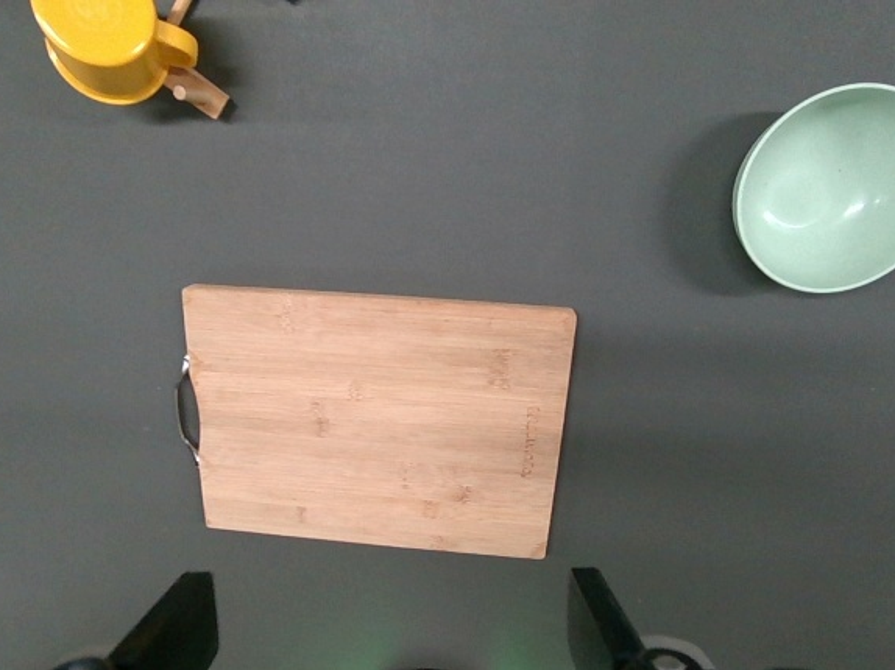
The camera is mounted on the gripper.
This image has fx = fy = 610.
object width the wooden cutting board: 325 millimetres.
